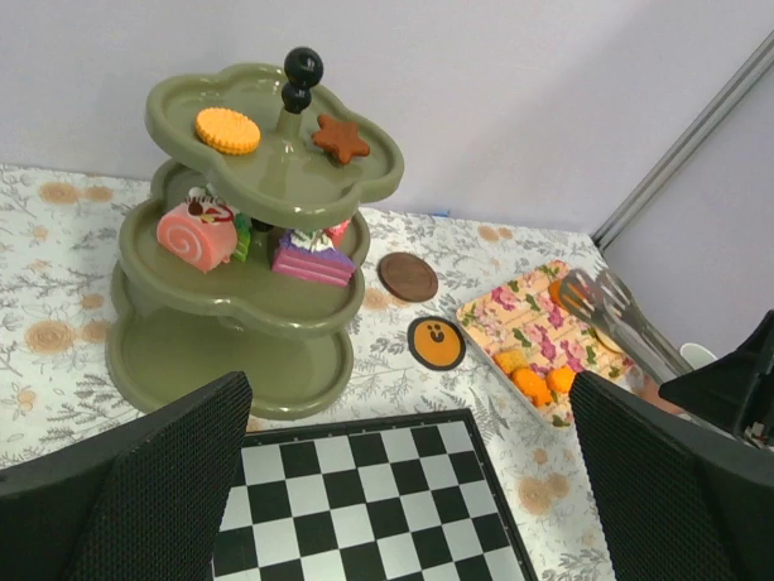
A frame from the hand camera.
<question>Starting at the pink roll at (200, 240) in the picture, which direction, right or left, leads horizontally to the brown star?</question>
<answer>right</answer>
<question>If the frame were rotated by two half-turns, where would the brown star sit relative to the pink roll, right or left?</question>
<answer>right</answer>
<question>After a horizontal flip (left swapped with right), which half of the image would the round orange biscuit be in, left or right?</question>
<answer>right</answer>
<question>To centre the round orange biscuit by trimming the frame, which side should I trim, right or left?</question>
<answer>right</answer>
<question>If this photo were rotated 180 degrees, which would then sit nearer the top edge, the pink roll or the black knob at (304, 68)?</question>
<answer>the pink roll</answer>
